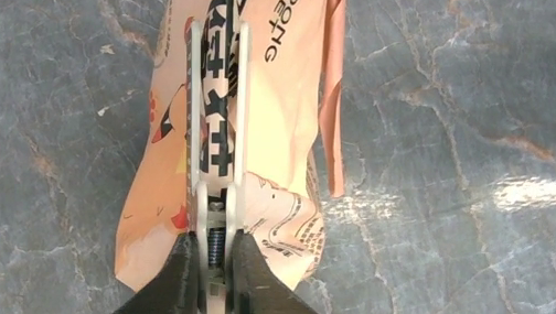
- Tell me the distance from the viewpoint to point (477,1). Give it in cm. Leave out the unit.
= 34.9
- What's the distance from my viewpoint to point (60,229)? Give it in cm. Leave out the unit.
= 31.5
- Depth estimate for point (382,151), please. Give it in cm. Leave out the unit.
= 32.6
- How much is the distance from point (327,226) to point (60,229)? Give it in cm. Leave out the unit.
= 18.3
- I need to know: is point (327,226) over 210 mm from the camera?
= Yes.
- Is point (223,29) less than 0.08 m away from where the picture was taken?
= No.
